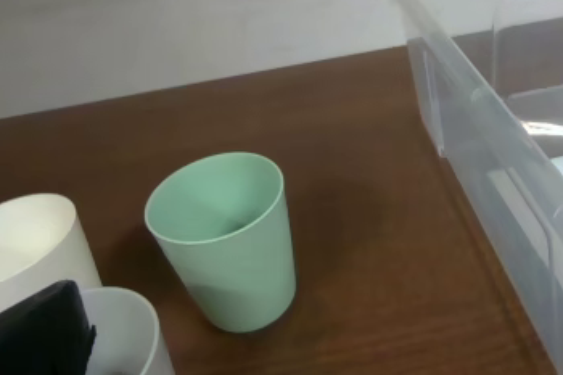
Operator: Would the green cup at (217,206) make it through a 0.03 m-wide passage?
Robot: Nope.
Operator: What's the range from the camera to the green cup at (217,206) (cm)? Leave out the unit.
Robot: 33.0
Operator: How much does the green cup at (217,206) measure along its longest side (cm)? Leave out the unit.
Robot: 10.3
